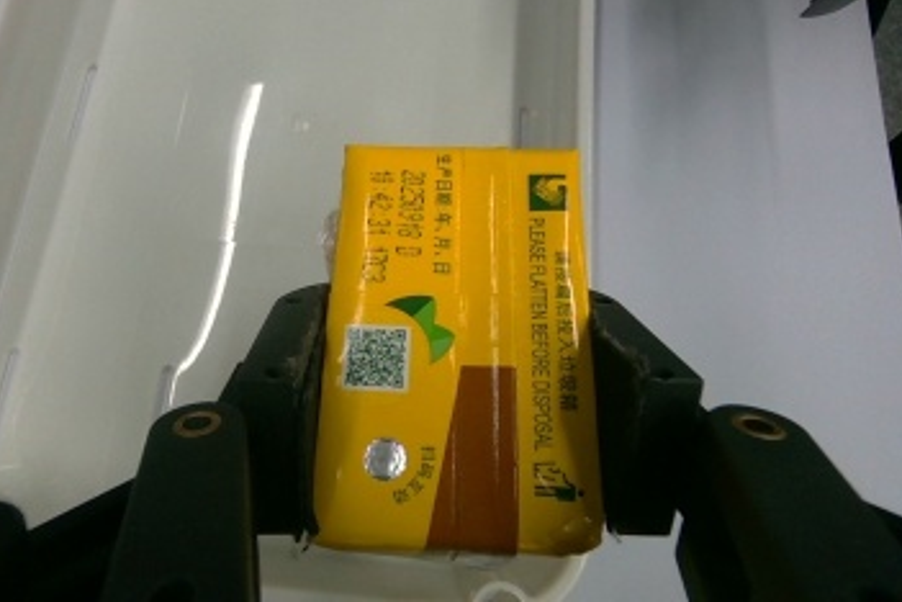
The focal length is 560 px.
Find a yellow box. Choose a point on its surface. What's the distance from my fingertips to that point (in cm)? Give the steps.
Where the fingertips would meet: at (440, 330), depth ≈ 11.4 cm
Yellow box: at (458, 428), depth ≈ 8.2 cm
Forward = object depth - fingertip depth = 8.2 - 11.4 = -3.2 cm
Right of the fingertips ≈ 0.0 cm
Down from the fingertips ≈ 1.2 cm
Distance = sqrt(forward^2 + right^2 + down^2) = sqrt((-3.2)^2 + 0.0^2 + 1.2^2) = 3.4 cm
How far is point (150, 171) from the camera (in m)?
0.218
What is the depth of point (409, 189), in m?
0.096
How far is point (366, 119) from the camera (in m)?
0.225
